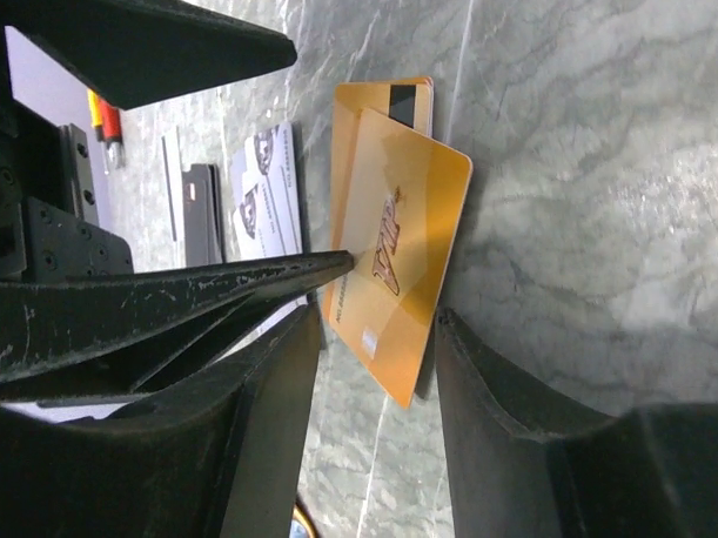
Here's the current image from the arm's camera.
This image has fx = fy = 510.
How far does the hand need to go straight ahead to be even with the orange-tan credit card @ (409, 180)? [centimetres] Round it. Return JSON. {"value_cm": 3}
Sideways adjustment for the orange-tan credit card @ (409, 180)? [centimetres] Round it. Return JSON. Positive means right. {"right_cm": 1}
